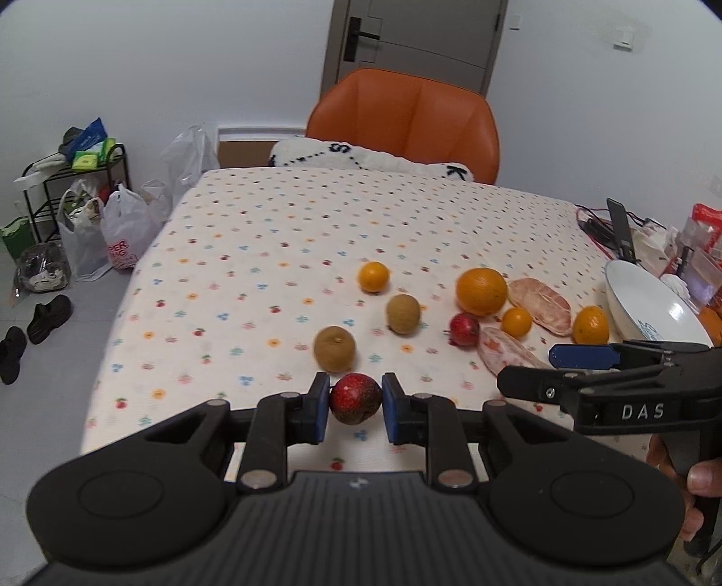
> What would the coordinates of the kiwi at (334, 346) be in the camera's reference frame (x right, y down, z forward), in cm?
(-1.4, 2.6, 19.3)
